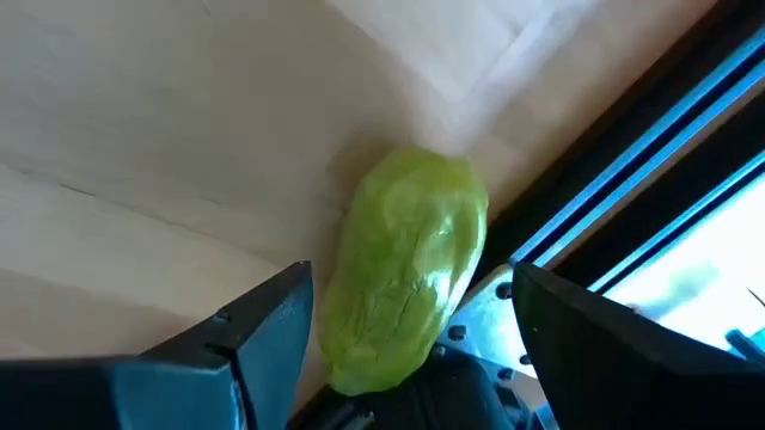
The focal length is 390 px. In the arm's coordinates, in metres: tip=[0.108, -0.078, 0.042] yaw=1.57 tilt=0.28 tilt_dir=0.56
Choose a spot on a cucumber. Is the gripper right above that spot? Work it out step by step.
Cucumber: pixel (412, 269)
Going straight down, the gripper lands at: (416, 271)
Offset right in the picture ≈ -0.001 m
Offset up in the picture ≈ 0.000 m
Picture right, in the arm's axes = (cos(yaw), sin(yaw)) = (cos(1.57), sin(1.57)) = (0.001, 1.000)
Picture up, in the arm's axes = (-sin(yaw), cos(yaw)) = (-1.000, 0.001)
Move = offset right × picture right + offset up × picture up = -0.001 × (0.001, 1.000) + 0.000 × (-1.000, 0.001) = (0.000, -0.001) m
Goal = tip + move = (0.108, -0.078) + (0.000, -0.001) = (0.108, -0.079) m
Distance to move = √(0.000² + (-0.001)²) = 0.001 m
Lined up (within 0.02 m)? 0.001 < 0.02, so yes
